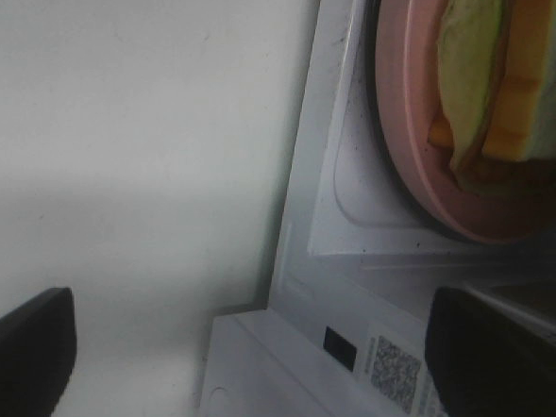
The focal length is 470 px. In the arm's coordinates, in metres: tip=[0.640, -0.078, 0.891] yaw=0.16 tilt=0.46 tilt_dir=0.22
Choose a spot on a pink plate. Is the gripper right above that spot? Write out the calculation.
Pink plate: pixel (410, 14)
Spot straight below the gripper: (121, 174)
Error right in the image ~ 0.104 m
Error up in the image ~ 0.076 m
Image right, in the arm's axes = (cos(yaw), sin(yaw)) = (cos(0.16), sin(0.16)) = (0.987, 0.159)
Image up, in the arm's axes = (-sin(yaw), cos(yaw)) = (-0.159, 0.987)
Move = error right * image right + error up * image up = 0.104 * (0.987, 0.159) + 0.076 * (-0.159, 0.987) = (0.091, 0.092) m
Target = tip + move = (0.640, -0.078) + (0.091, 0.092) = (0.731, 0.014) m
Distance to move = sqrt(0.091**2 + 0.092**2) = 0.129 m
Lined up (within 0.02 m)? 0.129 >= 0.02, so no
